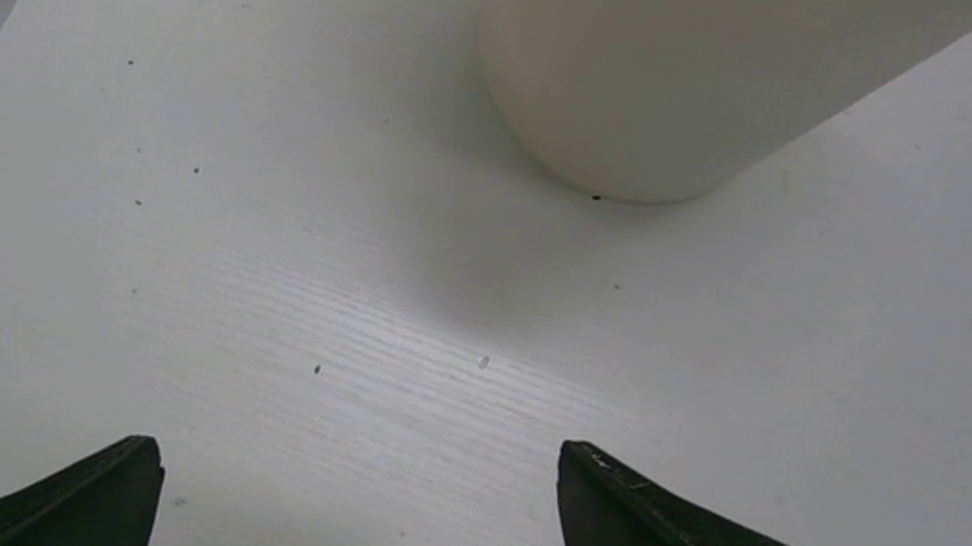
measured depth of the bin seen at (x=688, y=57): 23.7 cm
lateral gap from the fingertips to the bin: right 10.7 cm
